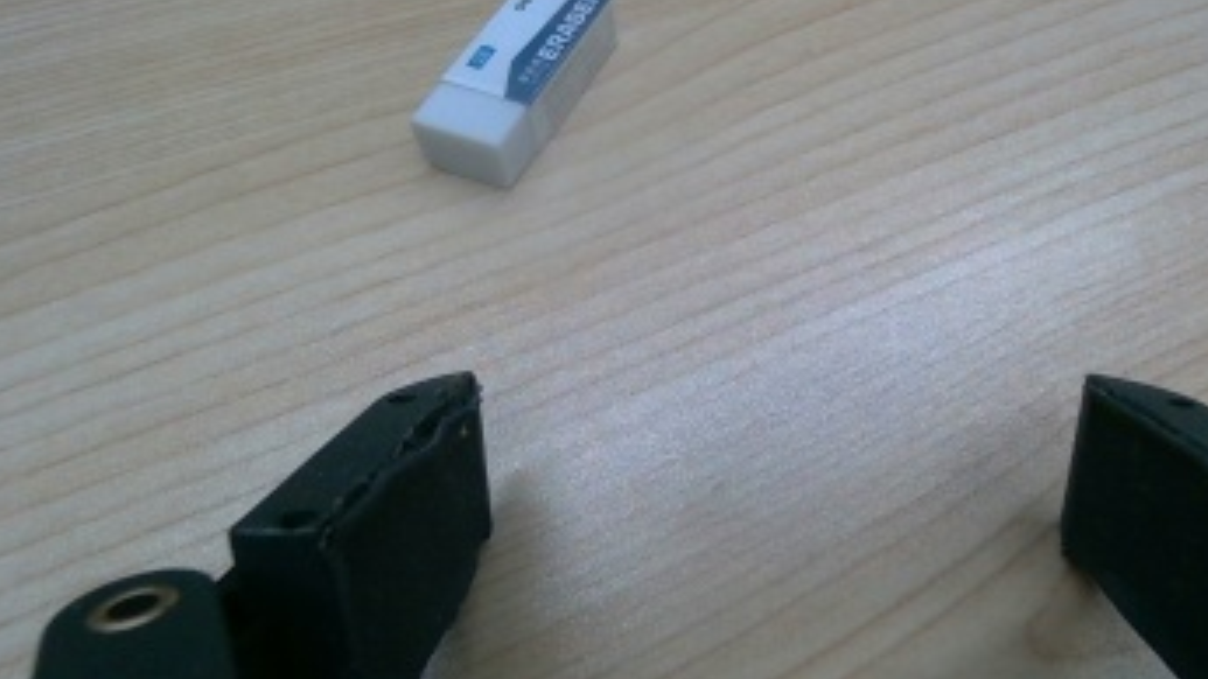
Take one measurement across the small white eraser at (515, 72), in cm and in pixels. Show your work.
Actual size ≈ 1.9 cm
Opposite edges: (474, 40), (565, 113)
Size in pixels = √((565 - 474)² + (113 - 40)²) = 117 px
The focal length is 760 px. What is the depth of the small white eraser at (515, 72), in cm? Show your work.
Depth = focal length × actual size / size in pixels = 760 × 1.9 / 117 = 12.3 cm
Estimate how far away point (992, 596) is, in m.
0.098
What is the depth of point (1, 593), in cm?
9.8
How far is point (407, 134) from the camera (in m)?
0.137
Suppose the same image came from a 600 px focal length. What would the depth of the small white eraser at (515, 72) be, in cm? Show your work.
Depth = focal length × actual size / size in pixels = 600 × 1.9 / 117 = 9.7 cm
